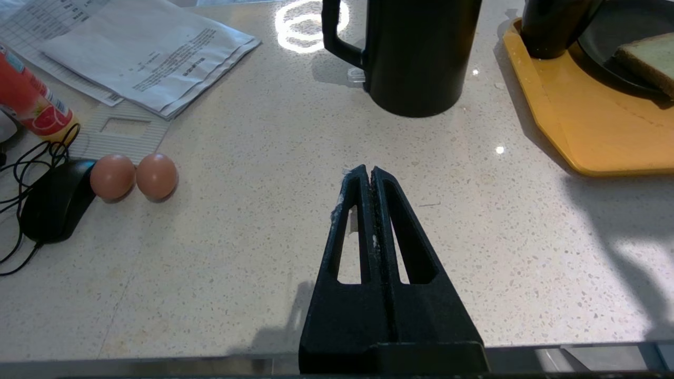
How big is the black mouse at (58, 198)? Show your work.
True size ≈ 10.6 cm
Edge pixels: (33, 240), (83, 159)
Apparent size = √((83 − 33)² + (240 − 159)²) = 95 px
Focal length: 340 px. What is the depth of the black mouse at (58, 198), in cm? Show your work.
Distance = focal length × true size ÷ apparent size = 340 × 10.6 ÷ 95 = 37.9 cm
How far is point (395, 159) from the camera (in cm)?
42.0
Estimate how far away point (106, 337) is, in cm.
33.3
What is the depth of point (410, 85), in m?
0.416
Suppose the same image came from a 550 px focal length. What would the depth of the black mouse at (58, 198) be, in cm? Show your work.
Distance = focal length × true size ÷ apparent size = 550 × 10.6 ÷ 95 = 61.4 cm
